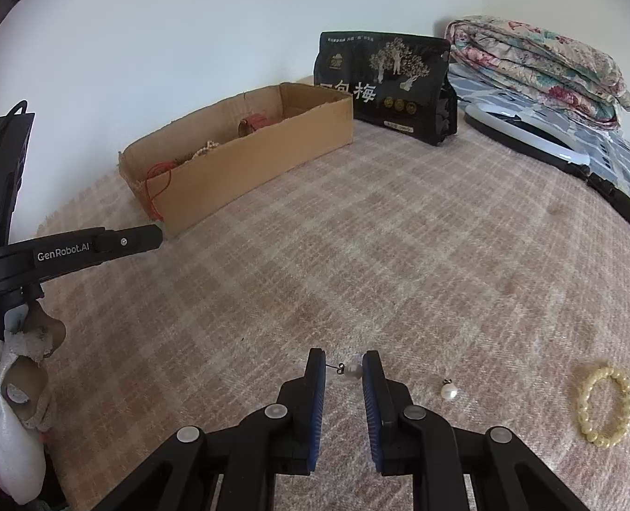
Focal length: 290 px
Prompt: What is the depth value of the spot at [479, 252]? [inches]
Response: 7.6 in

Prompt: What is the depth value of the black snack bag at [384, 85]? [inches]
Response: 13.5 in

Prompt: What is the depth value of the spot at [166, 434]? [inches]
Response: 5.0 in

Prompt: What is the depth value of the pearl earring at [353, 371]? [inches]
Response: 5.7 in

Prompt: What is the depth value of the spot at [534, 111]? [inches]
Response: 22.7 in

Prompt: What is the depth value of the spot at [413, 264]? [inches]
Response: 7.6 in

